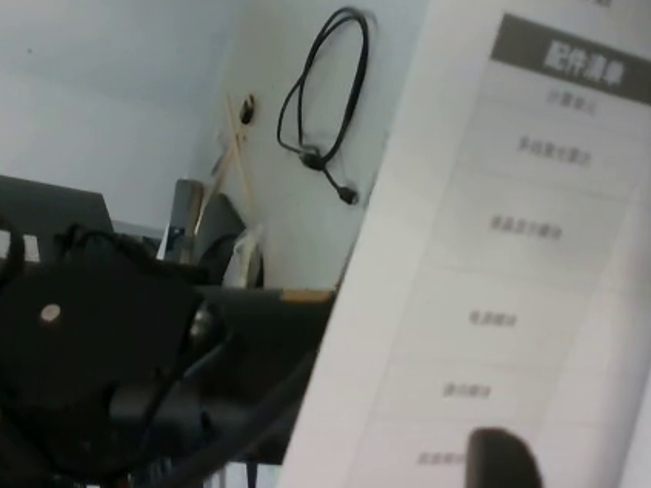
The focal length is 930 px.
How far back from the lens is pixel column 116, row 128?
1.555 meters
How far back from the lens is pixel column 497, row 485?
0.099 meters
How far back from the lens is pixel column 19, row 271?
0.320 meters
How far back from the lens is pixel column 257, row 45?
1.084 meters
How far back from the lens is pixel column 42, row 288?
0.302 meters
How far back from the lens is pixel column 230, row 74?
1.178 meters
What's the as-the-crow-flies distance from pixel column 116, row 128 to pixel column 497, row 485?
1.517 meters
